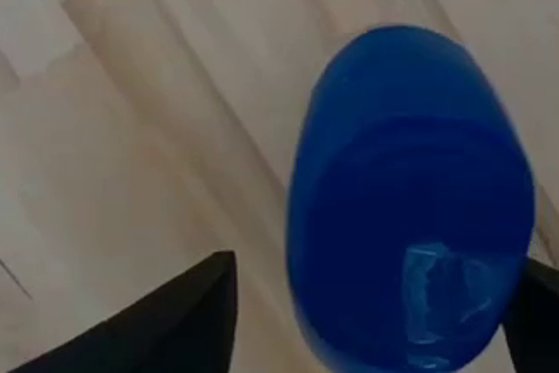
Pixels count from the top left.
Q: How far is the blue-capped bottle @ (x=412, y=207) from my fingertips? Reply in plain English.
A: The gap between the jaw tips and the blue-capped bottle @ (x=412, y=207) is about 29 millimeters.
